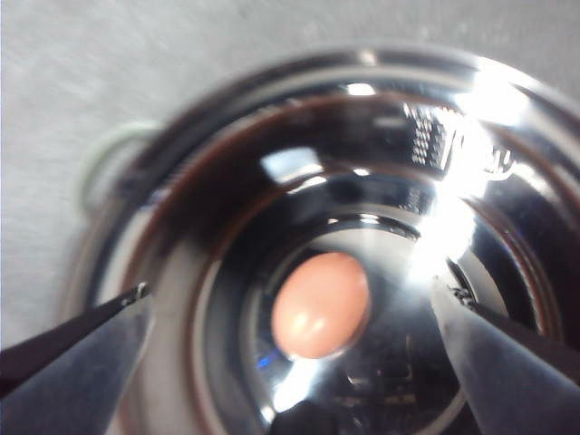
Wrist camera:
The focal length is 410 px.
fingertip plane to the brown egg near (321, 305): 5.3 centimeters
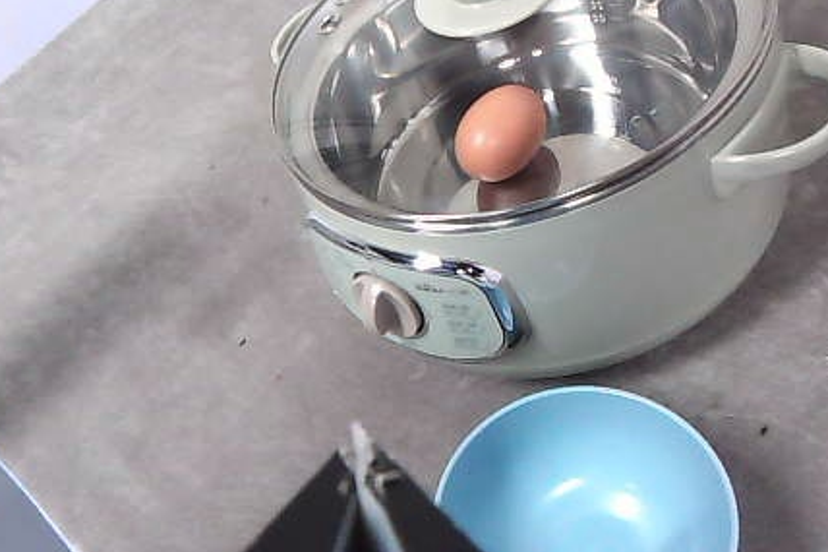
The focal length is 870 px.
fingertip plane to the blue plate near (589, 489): 22.2 centimeters
